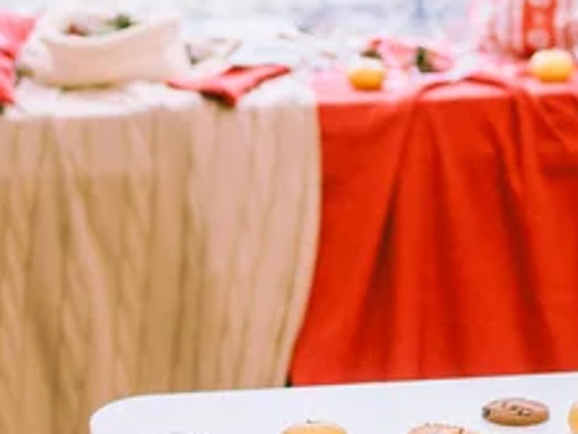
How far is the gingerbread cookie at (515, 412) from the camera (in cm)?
166.2
